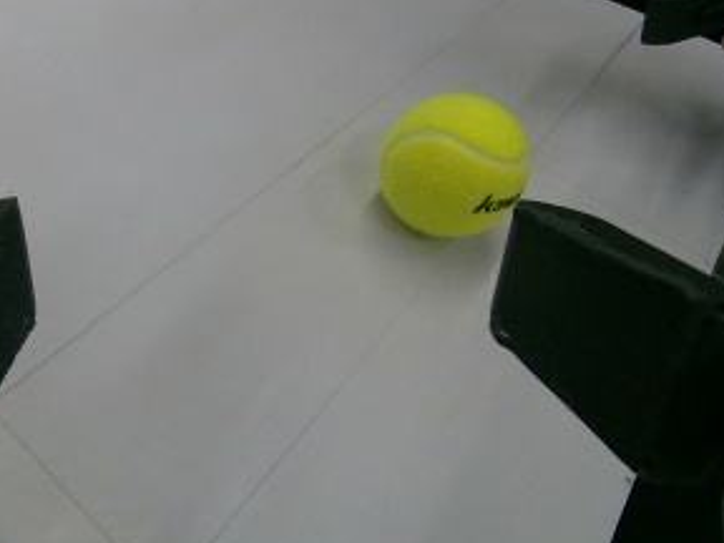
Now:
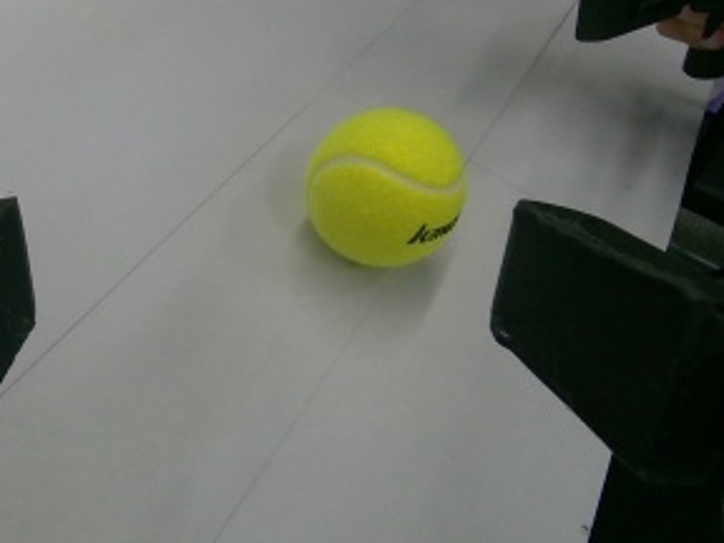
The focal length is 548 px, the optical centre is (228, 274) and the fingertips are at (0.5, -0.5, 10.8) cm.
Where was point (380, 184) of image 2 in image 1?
[452, 155]
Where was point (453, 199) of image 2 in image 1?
[518, 175]
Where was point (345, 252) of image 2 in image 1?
[412, 221]
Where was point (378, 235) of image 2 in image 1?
[446, 202]
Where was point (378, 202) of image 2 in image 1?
[449, 171]
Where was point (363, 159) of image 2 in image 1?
[438, 133]
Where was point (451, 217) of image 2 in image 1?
[515, 191]
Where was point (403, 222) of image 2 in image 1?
[470, 191]
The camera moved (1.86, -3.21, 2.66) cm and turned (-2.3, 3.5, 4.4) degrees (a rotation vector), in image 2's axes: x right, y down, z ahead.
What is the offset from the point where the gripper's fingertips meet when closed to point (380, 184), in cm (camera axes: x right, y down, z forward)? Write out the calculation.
Same point in image 1: (452, 155)
Lens distortion: small
Corrected for the turn = (452, 155) rotated by (2.3, -3.5, -4.4) degrees = (405, 119)
Shift in y = 119 − 184 = -65 px
Pixels from centre = 119 − 274 = -155 px
Depth = (focal length × move down − pixels from centre × move ahead) ÷ shift = (548 × (-3.21) − (-155) × 2.66) ÷ (-65) = (-1759.08 − (-412.3)) ÷ (-65) = -1346.78 ÷ (-65) = 20.7 cm
Right of the camera = (x − centre x) × depth ÷ focal length = (380 − 228) × 20.7 ÷ 548 = 5.7 cm
Down from the camera = (y − centre y) × depth ÷ focal length = (184 − 274) × 20.7 ÷ 548 = -3.4 cm
Offset = (right, down, depth) − fingertips = (5.7, -3.4, 20.7) − (0.5, -0.5, 10.8) = (5.2, -2.9, 9.9) cm
Between the fingers? no
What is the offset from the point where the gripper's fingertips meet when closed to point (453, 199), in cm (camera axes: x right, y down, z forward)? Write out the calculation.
Same point in image 1: (518, 175)
Lens distortion: small
Corrected for the turn = (518, 175) rotated by (2.3, -3.5, -4.4) degrees = (470, 135)
Shift in y = 135 − 199 = -64 px
Pixels from centre = 135 − 274 = -139 px
Depth = (focal length × move down − pixels from centre × move ahead) ÷ shift = (548 × (-3.21) − (-139) × 2.66) ÷ (-64) = (-1759.08 − (-369.74)) ÷ (-64) = -1389.34 ÷ (-64) = 21.7 cm
Right of the camera = (x − centre x) × depth ÷ focal length = (453 − 228) × 21.7 ÷ 548 = 8.9 cm
Down from the camera = (y − centre y) × depth ÷ focal length = (199 − 274) × 21.7 ÷ 548 = -3.0 cm
Offset = (right, down, depth) − fingertips = (8.9, -3.0, 21.7) − (0.5, -0.5, 10.8) = (8.4, -2.5, 10.9) cm
Between the fingers? no
